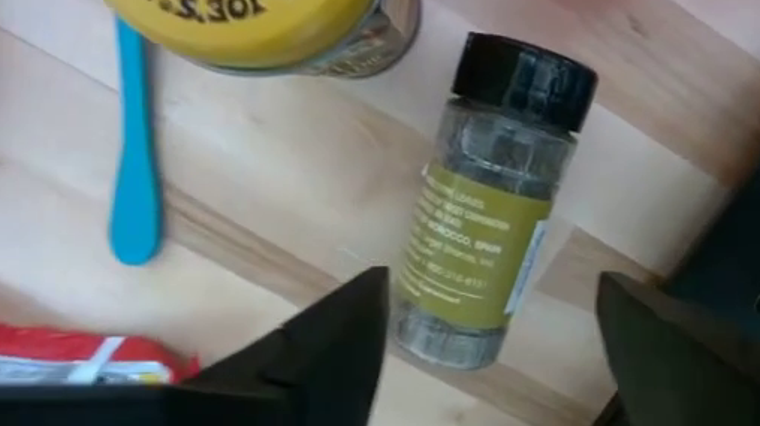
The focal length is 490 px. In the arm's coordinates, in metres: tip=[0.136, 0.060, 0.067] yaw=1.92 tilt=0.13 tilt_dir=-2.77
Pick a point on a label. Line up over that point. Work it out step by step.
Label: pixel (469, 248)
Spot straight below the gripper: (491, 253)
Gap right in the image ≈ -0.006 m
Gap up in the image ≈ 0.001 m
Image right, in the arm's axes = (cos(yaw), sin(yaw)) = (cos(1.92), sin(1.92)) = (-0.342, 0.940)
Image up, in the arm's axes = (-sin(yaw), cos(yaw)) = (-0.940, -0.342)
Move = gap right × image right + gap up × image up = -0.006 × (-0.342, 0.940) + 0.001 × (-0.940, -0.342) = (0.001, -0.006) m
Goal = tip + move = (0.136, 0.060) + (0.001, -0.006) = (0.137, 0.054) m
Distance to move = √(0.001² + (-0.006)²) = 0.006 m
Lined up already (within 0.02 m)? 0.006 < 0.02, so yes
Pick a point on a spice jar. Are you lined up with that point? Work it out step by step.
Spice jar: pixel (518, 106)
Spot straight below the gripper: (491, 253)
Gap right in the image ≈ 0.006 m
Gap up in the image ≈ 0.039 m
Image right, in the arm's axes = (cos(yaw), sin(yaw)) = (cos(1.92), sin(1.92)) = (-0.342, 0.940)
Image up, in the arm's axes = (-sin(yaw), cos(yaw)) = (-0.940, -0.342)
Move = gap right × image right + gap up × image up = 0.006 × (-0.342, 0.940) + 0.039 × (-0.940, -0.342) = (-0.039, -0.008) m
Goal = tip + move = (0.136, 0.060) + (-0.039, -0.008) = (0.097, 0.052) m
Distance to move = √((-0.039)² + (-0.008)²) = 0.040 m
Lined up (within 0.02 m)? 0.040 ≥ 0.02, so no
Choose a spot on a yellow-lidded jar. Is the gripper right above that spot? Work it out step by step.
Yellow-lidded jar: pixel (268, 3)
Spot straight below the gripper: (491, 253)
Gap right in the image ≈ -0.035 m
Gap up in the image ≈ 0.054 m
Image right, in the arm's axes = (cos(yaw), sin(yaw)) = (cos(1.92), sin(1.92)) = (-0.342, 0.940)
Image up, in the arm's axes = (-sin(yaw), cos(yaw)) = (-0.940, -0.342)
Move = gap right × image right + gap up × image up = -0.035 × (-0.342, 0.940) + 0.054 × (-0.940, -0.342) = (-0.039, -0.051) m
Goal = tip + move = (0.136, 0.060) + (-0.039, -0.051) = (0.097, 0.009) m
Distance to move = √((-0.039)² + (-0.051)²) = 0.064 m
Lined up (within 0.02 m)? 0.064 ≥ 0.02, so no
